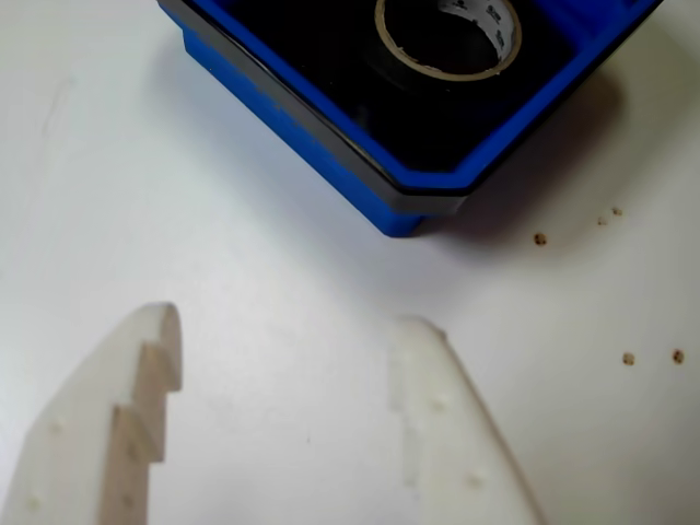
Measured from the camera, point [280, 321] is 18.9 cm away.
